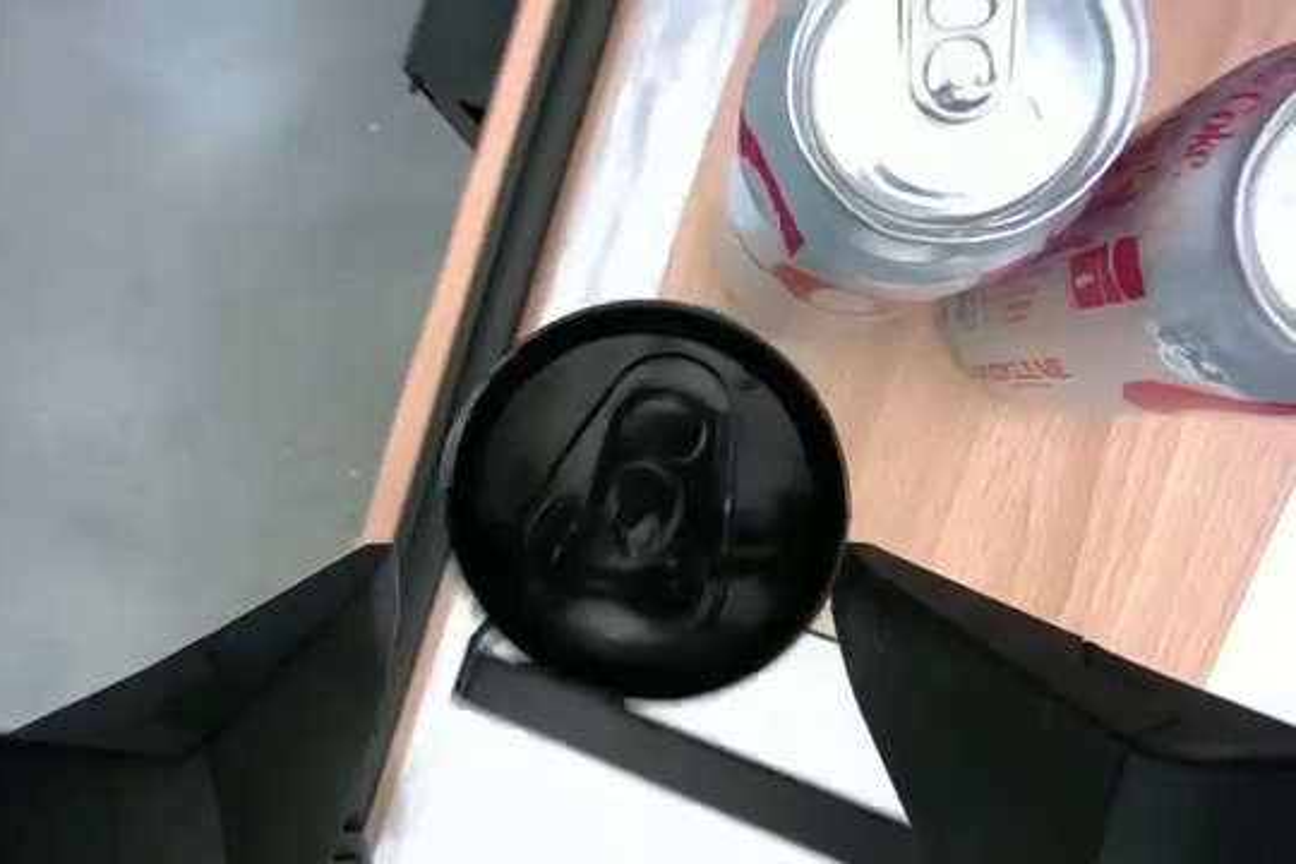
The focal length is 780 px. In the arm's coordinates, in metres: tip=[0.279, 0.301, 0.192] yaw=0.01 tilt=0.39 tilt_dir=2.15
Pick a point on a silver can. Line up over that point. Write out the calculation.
Silver can: pixel (939, 133)
Where the gripper would land: (666, 489)
Gap right in the image ~ 0.050 m
Gap up in the image ~ 0.069 m
Image right, in the arm's axes = (cos(yaw), sin(yaw)) = (cos(0.01), sin(0.01)) = (1.000, 0.010)
Image up, in the arm's axes = (-sin(yaw), cos(yaw)) = (-0.010, 1.000)
Move = gap right * image right + gap up * image up = 0.050 * (1.000, 0.010) + 0.069 * (-0.010, 1.000) = (0.049, 0.070) m
Target = tip + move = (0.279, 0.301) + (0.049, 0.070) = (0.328, 0.371) m
Length of the move = sqrt(0.049**2 + 0.070**2) = 0.085 m
Already lined up (within 0.02 m)? 0.085 >= 0.02, so no
